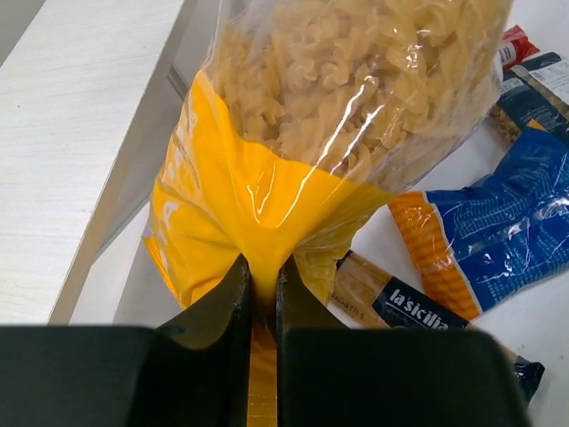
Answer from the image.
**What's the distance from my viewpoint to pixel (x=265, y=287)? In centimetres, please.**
11.7 centimetres

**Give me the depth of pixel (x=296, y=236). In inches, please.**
4.7 inches

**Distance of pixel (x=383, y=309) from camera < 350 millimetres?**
No

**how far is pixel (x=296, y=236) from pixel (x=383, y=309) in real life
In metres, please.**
0.405 metres

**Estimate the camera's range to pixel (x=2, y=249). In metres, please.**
0.259 metres

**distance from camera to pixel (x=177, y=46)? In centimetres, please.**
33.9 centimetres

